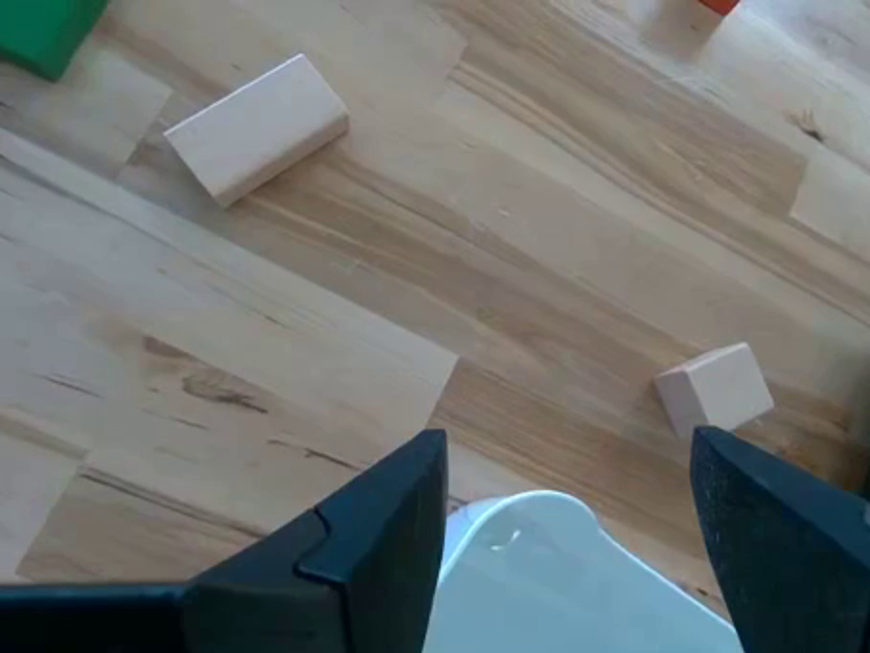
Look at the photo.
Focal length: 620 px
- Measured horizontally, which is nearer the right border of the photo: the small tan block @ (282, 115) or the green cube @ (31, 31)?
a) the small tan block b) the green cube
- a
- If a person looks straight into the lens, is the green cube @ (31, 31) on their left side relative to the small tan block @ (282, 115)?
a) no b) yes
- a
